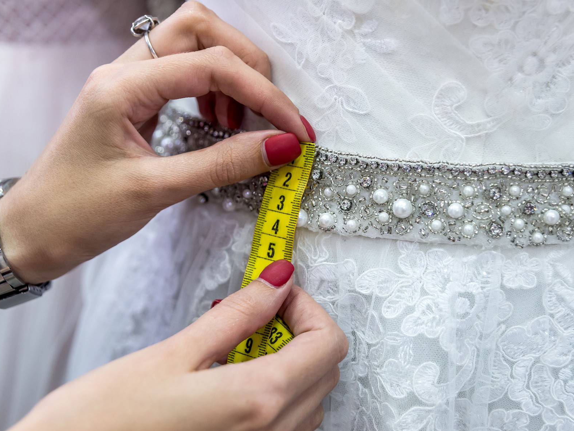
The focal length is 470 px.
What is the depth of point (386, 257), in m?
0.180
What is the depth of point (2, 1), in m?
0.258
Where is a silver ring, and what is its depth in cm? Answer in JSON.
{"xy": [144, 30], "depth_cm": 20.5}
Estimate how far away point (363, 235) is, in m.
0.182
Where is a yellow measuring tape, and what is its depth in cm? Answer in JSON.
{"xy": [275, 245], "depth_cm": 19.3}
